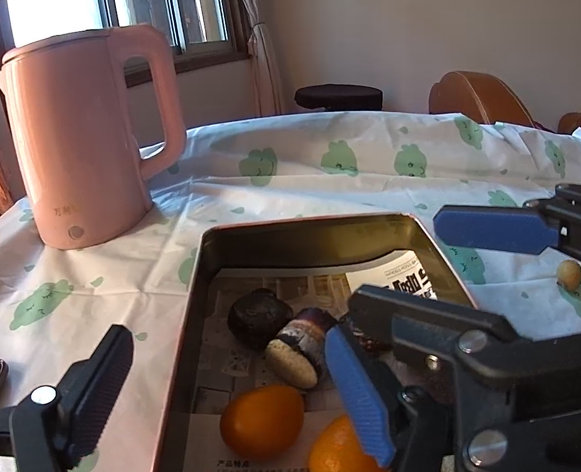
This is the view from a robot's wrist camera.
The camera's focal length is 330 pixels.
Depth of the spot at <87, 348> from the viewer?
173 mm

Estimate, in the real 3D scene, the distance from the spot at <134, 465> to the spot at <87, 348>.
93 mm

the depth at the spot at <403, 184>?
352 mm

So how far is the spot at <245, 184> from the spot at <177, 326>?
198 mm

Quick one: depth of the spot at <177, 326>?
193 mm

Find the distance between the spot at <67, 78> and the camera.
207 mm

